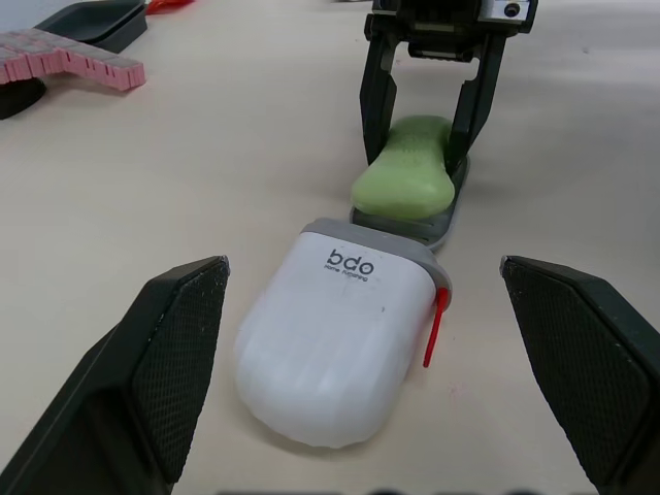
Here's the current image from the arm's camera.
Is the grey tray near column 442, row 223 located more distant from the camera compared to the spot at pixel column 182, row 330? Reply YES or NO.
YES
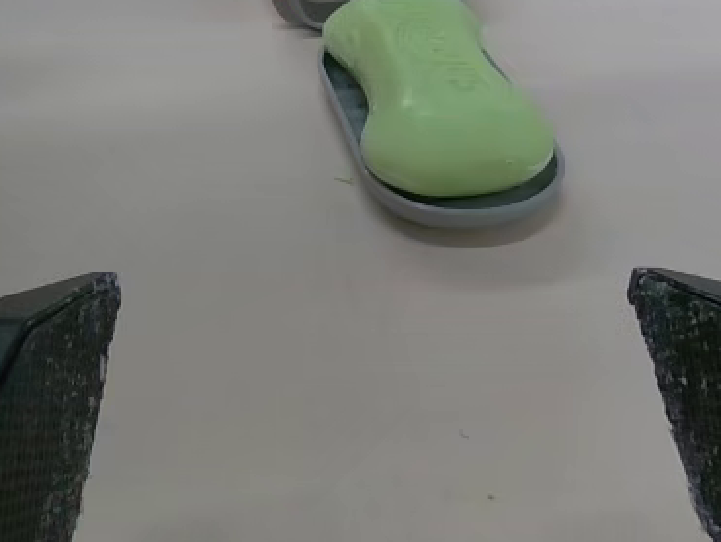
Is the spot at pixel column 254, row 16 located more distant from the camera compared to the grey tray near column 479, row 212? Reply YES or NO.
YES
